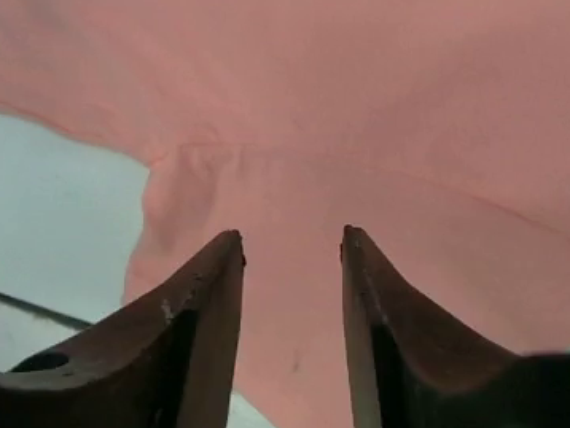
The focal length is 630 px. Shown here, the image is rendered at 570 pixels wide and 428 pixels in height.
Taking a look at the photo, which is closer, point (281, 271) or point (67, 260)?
point (281, 271)

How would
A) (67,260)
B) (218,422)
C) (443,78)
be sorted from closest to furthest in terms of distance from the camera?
(218,422)
(443,78)
(67,260)

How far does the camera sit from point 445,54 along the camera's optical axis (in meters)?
0.243

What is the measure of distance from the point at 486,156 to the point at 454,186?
0.018 m

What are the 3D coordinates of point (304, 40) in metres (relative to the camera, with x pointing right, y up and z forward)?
(0.009, 0.075, 0.267)

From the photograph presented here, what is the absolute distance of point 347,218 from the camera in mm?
280

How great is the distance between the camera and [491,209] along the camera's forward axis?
0.251 meters

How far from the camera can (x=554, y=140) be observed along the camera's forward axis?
0.768ft

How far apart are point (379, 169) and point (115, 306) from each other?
0.177m

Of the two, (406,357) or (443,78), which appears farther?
(443,78)

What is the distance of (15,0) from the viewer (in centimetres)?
32.9

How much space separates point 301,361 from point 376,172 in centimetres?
10.5

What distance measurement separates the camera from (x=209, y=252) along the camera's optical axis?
132mm

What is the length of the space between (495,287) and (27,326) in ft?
0.916

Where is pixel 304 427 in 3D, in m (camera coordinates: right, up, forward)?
(0.010, -0.106, 0.321)

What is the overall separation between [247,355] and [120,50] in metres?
0.166

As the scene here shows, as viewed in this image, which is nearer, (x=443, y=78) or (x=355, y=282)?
(x=355, y=282)

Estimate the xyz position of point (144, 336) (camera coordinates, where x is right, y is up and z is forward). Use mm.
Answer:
(-19, -17, 88)

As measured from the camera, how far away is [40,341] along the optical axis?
39.1 cm

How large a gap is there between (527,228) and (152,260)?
18.9 cm

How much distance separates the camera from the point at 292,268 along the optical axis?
301 millimetres

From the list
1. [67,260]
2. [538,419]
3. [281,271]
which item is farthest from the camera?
[67,260]

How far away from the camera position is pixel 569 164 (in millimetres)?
234
